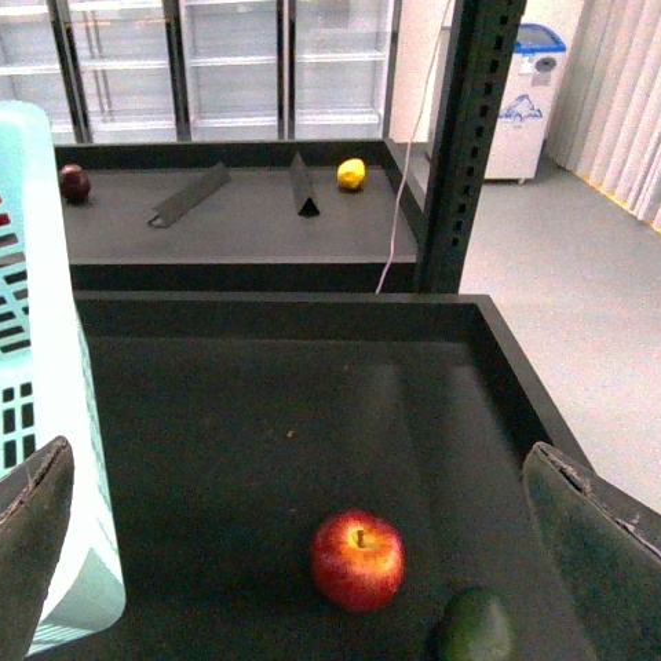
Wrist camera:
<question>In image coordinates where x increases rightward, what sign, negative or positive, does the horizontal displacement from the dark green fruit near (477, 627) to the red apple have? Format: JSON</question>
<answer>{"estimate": "negative"}</answer>
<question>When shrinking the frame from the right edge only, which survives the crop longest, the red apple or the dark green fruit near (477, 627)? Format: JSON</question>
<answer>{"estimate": "the red apple"}</answer>
